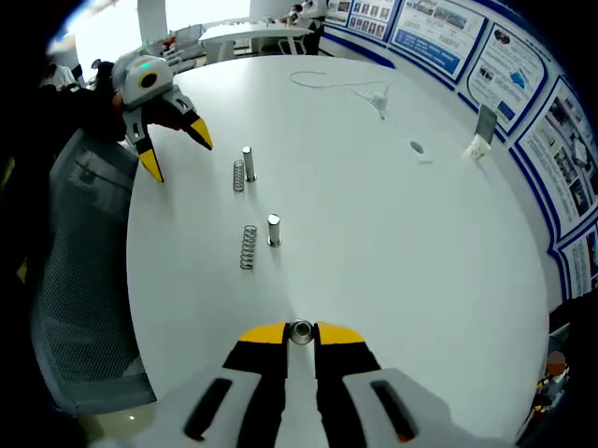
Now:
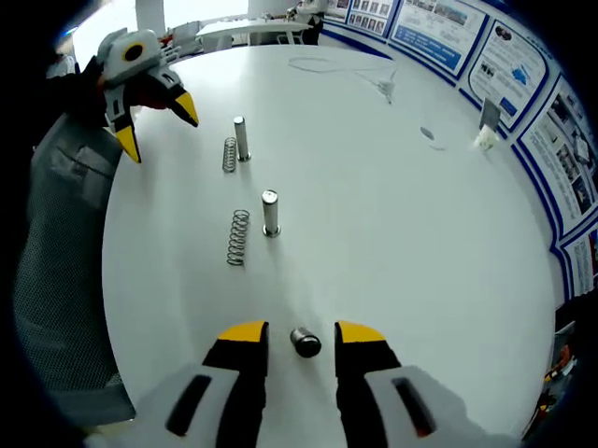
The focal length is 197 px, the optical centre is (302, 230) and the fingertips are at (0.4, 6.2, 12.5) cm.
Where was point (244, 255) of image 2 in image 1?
[253, 261]
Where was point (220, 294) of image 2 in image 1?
[235, 294]
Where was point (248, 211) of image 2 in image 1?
[255, 226]
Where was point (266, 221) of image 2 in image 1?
[270, 235]
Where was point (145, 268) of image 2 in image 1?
[168, 273]
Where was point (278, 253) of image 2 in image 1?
[281, 260]
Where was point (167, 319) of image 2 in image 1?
[189, 318]
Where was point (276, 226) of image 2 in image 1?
[278, 238]
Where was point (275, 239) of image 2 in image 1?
[277, 248]
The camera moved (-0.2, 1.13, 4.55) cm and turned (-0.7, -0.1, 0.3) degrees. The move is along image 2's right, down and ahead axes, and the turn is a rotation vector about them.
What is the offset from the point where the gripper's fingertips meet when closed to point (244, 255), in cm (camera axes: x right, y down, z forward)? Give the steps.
In image 1: (253, 261)
Lens distortion: too large to triangulate
Depth by eye: about 17.7 cm
Right of the camera = (x - centre x) * depth / focal length = (244 - 302) * 17.7 / 197 = -5.2 cm
Down from the camera = (y - centre y) * depth / focal length = (255 - 230) * 17.7 / 197 = 2.2 cm
From the fingertips = (right, down, depth) - fingertips = (-5.2, 2.2, 17.7) - (0.4, 6.2, 12.5) = (-5.6, -4.0, 5.2) cm
If I closed now, would that point be between the fingertips? no
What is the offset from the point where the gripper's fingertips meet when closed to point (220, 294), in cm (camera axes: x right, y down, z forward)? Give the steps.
In image 1: (235, 294)
Lens distortion: too large to triangulate
Depth by eye: about 15.9 cm
Right of the camera: about -7.3 cm
Down from the camera: about 5.7 cm
From the fingertips = (right, down, depth) - fingertips = (-7.3, 5.7, 15.9) - (0.4, 6.2, 12.5) = (-7.7, -0.5, 3.4) cm
If I closed now, would that point be between the fingertips? no
